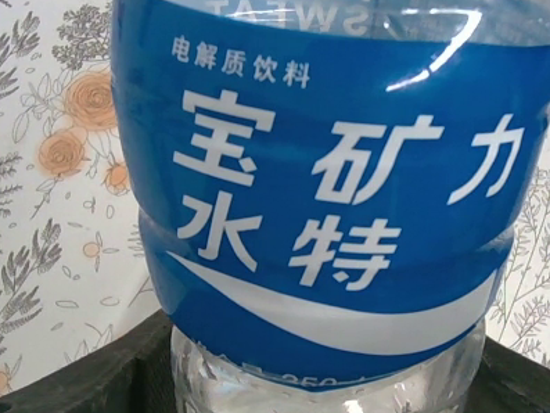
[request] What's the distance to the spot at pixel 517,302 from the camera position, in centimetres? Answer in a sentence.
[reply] Relative to the camera, the spot at pixel 517,302 sits at a depth of 34.5 centimetres.
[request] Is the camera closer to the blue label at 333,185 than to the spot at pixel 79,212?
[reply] Yes
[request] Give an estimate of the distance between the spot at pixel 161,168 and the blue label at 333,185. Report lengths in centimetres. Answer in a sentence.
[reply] The distance separating the spot at pixel 161,168 and the blue label at 333,185 is roughly 2.2 centimetres.
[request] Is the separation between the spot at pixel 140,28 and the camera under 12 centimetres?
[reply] Yes
